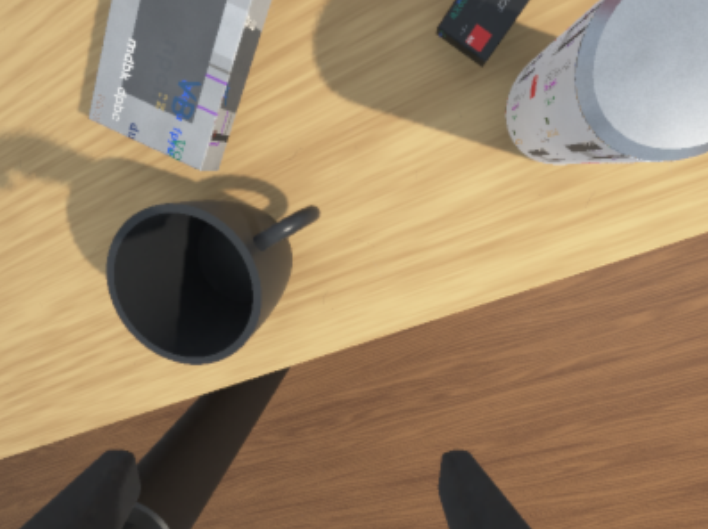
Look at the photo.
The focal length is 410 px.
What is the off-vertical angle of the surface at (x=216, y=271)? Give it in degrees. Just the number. 90
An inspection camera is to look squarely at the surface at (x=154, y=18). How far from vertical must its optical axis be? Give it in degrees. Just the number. 0
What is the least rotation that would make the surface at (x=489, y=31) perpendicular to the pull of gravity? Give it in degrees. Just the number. 0
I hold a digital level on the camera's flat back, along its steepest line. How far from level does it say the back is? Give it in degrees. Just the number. 15
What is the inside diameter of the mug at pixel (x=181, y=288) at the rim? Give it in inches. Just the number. 3.3
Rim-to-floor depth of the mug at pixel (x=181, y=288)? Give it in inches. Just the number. 3.3
